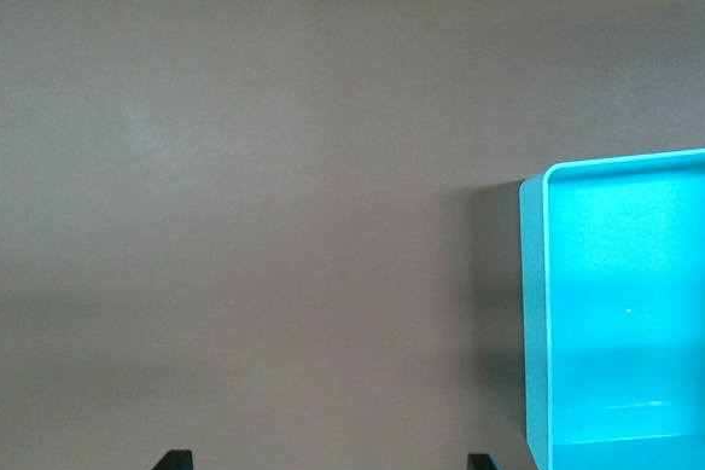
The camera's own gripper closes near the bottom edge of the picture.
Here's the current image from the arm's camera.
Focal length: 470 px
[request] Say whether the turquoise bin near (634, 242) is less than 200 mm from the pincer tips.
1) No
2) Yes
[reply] 1
